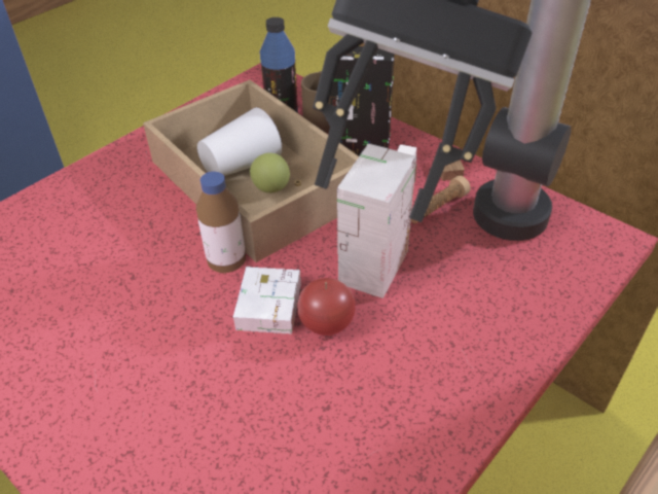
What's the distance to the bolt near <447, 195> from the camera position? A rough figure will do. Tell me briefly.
About 98 centimetres from the camera.

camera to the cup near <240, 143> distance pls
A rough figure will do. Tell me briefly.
100 centimetres or so.

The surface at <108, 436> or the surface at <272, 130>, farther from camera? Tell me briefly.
The surface at <272, 130> is the farther one.

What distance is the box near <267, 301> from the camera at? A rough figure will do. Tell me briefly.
About 83 centimetres.

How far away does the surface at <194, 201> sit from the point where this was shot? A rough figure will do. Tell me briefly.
Depth: 101 centimetres.

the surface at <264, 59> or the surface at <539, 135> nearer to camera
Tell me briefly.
It looks like the surface at <539, 135> is nearer.

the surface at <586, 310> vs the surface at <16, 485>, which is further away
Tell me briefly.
It would be the surface at <586, 310>.

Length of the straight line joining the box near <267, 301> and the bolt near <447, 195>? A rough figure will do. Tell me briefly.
I'd say 33 centimetres.

